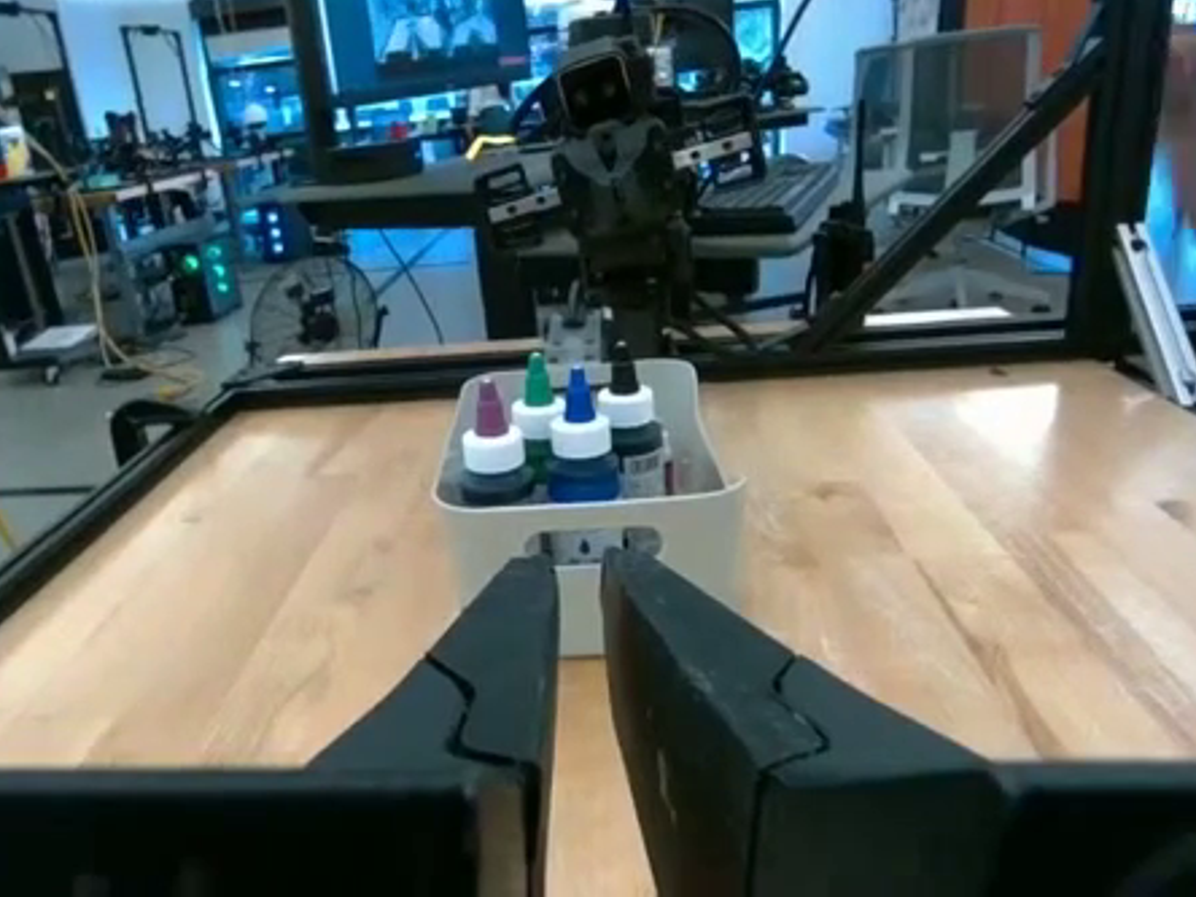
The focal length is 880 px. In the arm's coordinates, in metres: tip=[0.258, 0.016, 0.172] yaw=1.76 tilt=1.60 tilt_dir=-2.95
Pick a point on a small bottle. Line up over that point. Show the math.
Small bottle: pixel (496, 483)
Where the gripper would land: below the picture
Gap right in the picture ≈ -0.016 m
Gap up in the picture ≈ 0.260 m
Picture right, in the arm's axes = (cos(yaw), sin(yaw)) = (cos(1.76), sin(1.76)) = (-0.188, 0.982)
Picture up, in the arm's axes = (-sin(yaw), cos(yaw)) = (-0.982, -0.188)
Move = gap right * picture right + gap up * picture up = -0.016 * (-0.188, 0.982) + 0.260 * (-0.982, -0.188) = (-0.252, -0.065) m
New position = tip + move = (0.258, 0.016) + (-0.252, -0.065) = (0.006, -0.049) m
Distance to move = sqrt((-0.252)^2 + (-0.065)^2) = 0.260 m
Lined up to begin with (within 0.02 m)? 0.260 >= 0.02, so no
